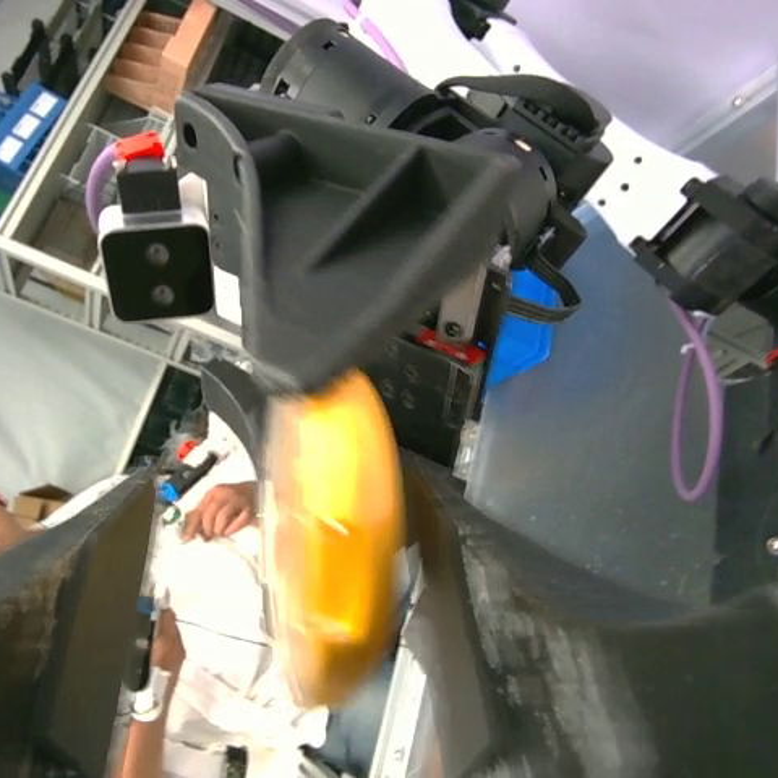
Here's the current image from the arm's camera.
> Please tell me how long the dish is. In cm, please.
5.3 cm
